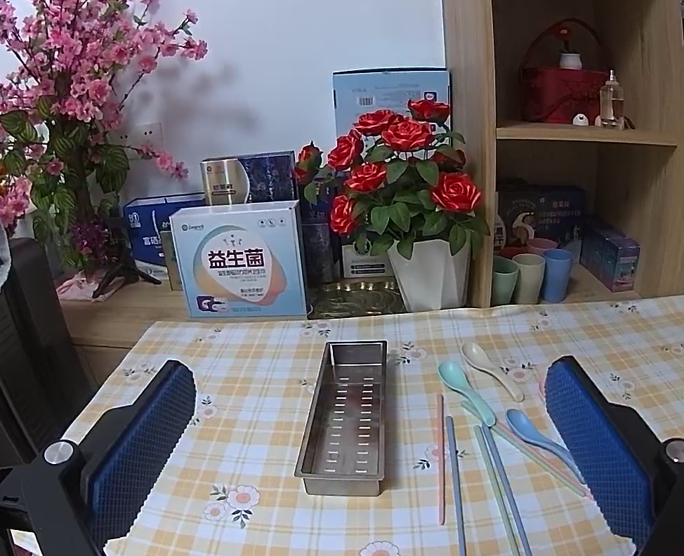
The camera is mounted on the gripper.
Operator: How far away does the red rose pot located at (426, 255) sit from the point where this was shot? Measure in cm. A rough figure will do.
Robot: About 77 cm.
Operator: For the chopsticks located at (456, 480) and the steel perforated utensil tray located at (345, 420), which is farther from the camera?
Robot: The steel perforated utensil tray.
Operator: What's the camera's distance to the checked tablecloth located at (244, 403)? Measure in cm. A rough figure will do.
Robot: About 62 cm.
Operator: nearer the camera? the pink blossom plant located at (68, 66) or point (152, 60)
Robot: The pink blossom plant located at (68, 66).
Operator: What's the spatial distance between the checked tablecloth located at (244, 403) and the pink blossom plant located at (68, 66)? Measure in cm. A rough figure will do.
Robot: About 80 cm.
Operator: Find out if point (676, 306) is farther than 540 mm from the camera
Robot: Yes.
